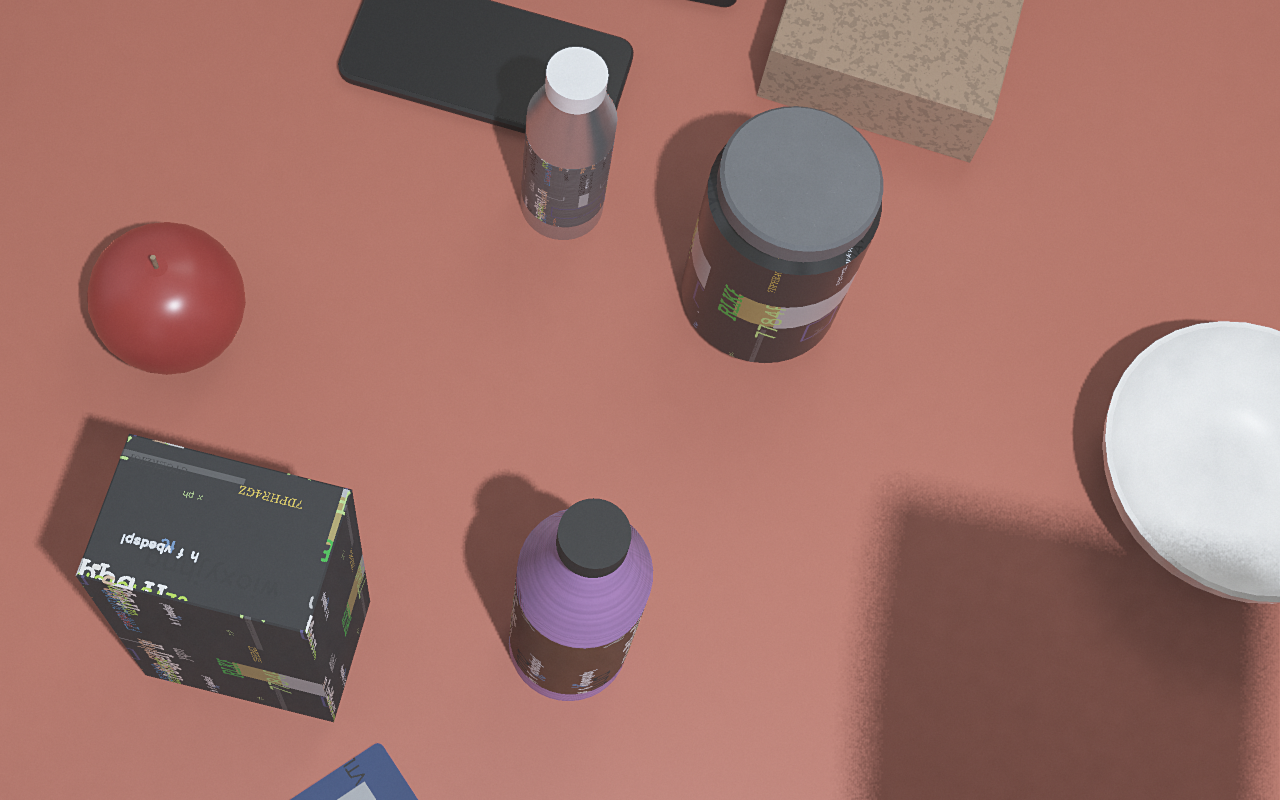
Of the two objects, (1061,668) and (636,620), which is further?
(1061,668)

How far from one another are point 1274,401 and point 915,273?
204mm

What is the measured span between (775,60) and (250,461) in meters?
0.36

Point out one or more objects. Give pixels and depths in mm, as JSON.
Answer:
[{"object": "phone", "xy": [468, 55], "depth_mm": 979}, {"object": "bottle", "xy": [568, 146], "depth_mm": 862}]

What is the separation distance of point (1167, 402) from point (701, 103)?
0.31m

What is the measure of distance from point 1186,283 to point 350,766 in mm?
529

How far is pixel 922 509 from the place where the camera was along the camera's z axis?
91.1cm

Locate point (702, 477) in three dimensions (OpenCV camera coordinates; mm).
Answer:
(33, 40, 905)

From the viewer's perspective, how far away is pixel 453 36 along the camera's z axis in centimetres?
98.3

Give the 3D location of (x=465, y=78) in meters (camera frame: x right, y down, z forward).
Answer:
(-0.098, -0.180, 0.973)

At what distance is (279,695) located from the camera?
80.8 cm

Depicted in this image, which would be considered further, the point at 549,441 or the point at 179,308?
the point at 549,441

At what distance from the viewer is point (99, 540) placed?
68.8cm

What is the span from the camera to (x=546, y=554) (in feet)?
2.39

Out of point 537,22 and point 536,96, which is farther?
point 537,22

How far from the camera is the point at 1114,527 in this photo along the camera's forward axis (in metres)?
0.92

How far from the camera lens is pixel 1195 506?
3.027 ft

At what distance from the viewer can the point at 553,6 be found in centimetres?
100.7
